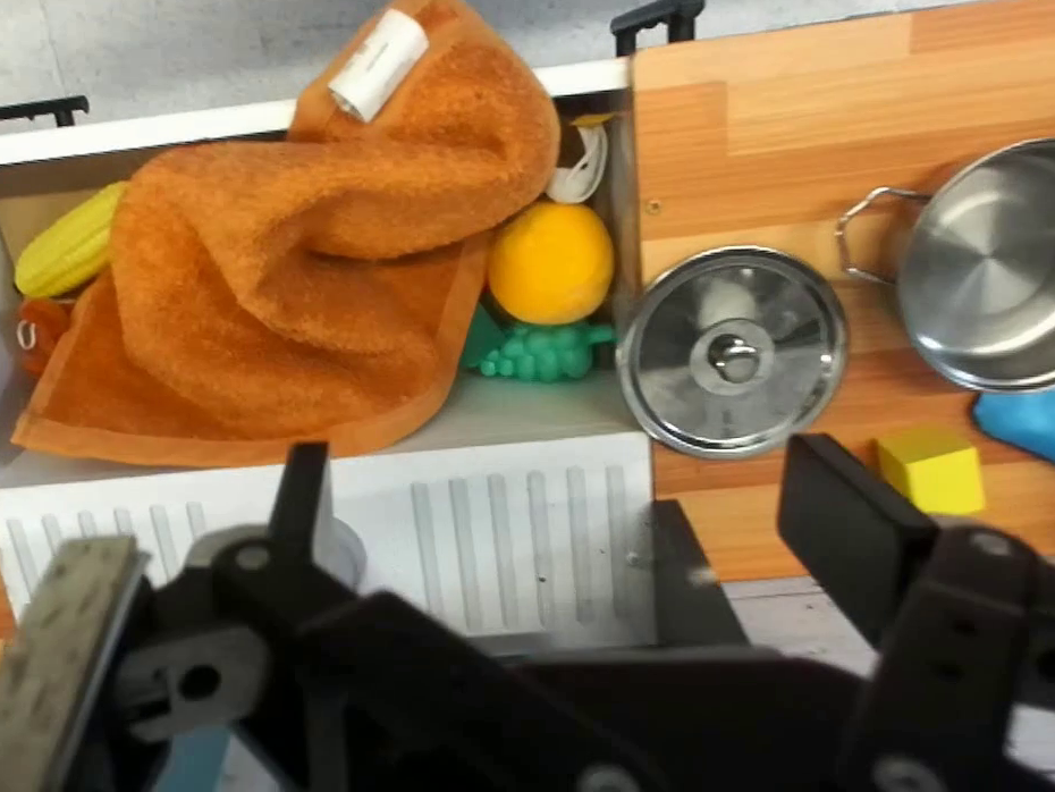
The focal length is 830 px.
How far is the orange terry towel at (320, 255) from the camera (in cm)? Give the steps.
Real span: about 16.5 cm
Opposite edges: (140, 170), (468, 326)
Apparent span = sqrt((468 - 140)^2 + (326 - 170)^2) = 363 px
Depth = focal length * real span / apparent span = 830 * 16.5 / 363 = 37.7 cm
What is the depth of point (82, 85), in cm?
91.2
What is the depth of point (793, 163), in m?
0.342
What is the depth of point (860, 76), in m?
0.331
